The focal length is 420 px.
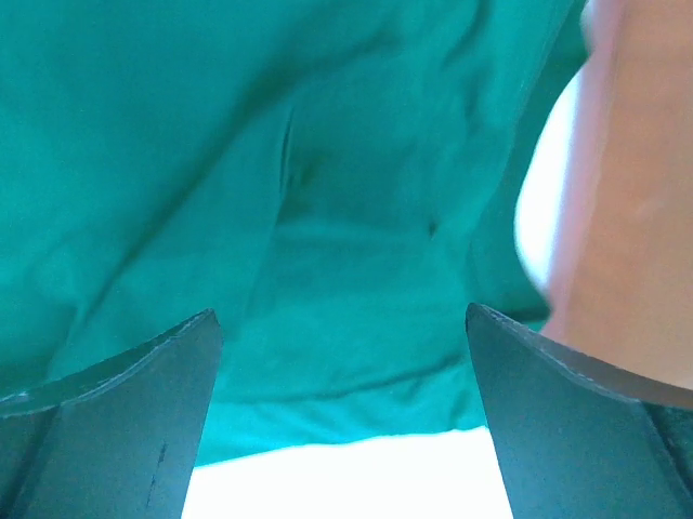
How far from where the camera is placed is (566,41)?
0.192m

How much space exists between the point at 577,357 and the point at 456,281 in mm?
134

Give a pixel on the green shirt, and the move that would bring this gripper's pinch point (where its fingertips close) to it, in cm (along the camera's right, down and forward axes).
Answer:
(270, 162), offset (-3.4, -6.3, 3.8)

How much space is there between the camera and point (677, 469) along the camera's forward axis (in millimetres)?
57

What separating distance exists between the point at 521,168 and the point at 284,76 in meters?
0.126

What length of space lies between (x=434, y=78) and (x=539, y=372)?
14.2cm

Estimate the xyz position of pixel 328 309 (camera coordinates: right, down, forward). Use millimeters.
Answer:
(-11, 24, 224)

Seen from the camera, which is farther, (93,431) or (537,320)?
(537,320)

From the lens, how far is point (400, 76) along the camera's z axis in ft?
0.601

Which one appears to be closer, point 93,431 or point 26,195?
point 93,431

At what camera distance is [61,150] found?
0.169 meters

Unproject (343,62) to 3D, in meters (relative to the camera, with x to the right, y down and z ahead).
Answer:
(-0.002, -0.086, 0.177)

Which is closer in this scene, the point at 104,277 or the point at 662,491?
the point at 662,491

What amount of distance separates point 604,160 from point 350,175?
11.7cm

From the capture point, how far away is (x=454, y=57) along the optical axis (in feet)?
0.603

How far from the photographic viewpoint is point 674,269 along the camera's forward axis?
16.7cm

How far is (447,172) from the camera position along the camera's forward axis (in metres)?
0.203

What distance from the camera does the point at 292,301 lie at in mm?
217
